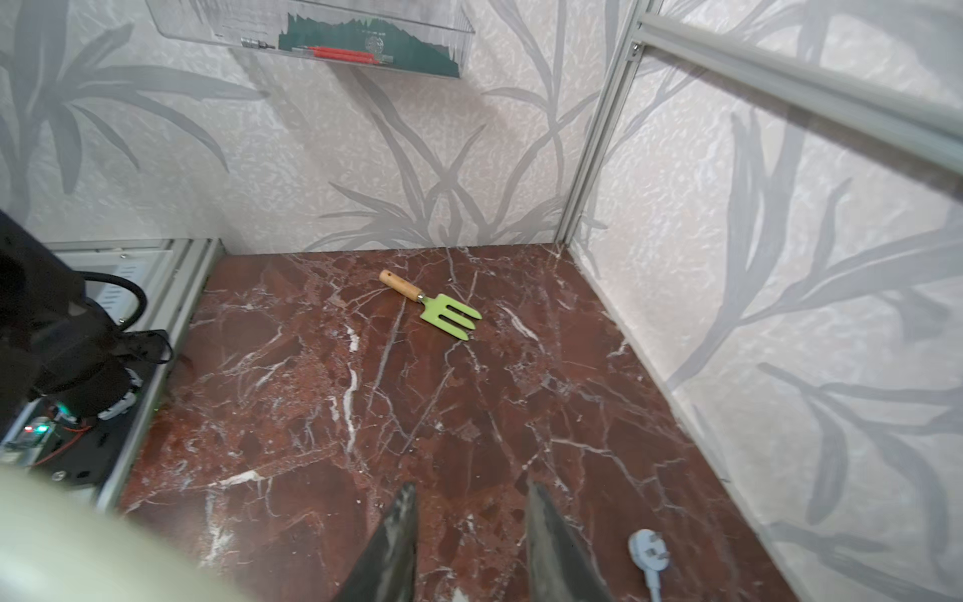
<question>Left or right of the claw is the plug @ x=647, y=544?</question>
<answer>Right, as far as I can tell.</answer>
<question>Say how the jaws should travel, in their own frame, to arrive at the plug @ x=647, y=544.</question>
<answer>The gripper should go 7.7 in right, 12.0 in down and 6.4 in forward.</answer>
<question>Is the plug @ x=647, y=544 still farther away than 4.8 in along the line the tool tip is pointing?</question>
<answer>Yep.</answer>
